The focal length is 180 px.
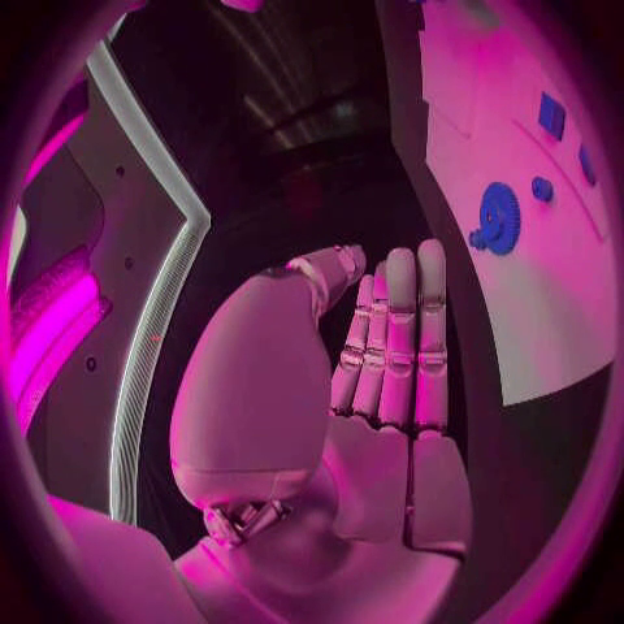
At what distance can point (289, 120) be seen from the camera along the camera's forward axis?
0.846 metres

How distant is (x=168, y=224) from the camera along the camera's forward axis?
47.70 inches

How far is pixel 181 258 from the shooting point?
4.264 ft

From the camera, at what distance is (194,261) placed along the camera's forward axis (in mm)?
1361

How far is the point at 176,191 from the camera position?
1231 millimetres

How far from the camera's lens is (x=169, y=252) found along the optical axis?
122.3 cm

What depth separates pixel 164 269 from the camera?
46.28 inches

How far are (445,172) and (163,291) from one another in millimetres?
1770

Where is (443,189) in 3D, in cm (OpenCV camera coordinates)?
(23.7, -17.9, 23.6)

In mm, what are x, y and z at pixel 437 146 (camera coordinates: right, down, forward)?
(223, -238, 213)

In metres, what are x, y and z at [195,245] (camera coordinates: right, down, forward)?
(-1.122, -0.512, 1.412)

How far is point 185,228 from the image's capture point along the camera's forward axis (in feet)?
4.371

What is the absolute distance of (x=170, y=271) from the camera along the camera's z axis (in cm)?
122.2
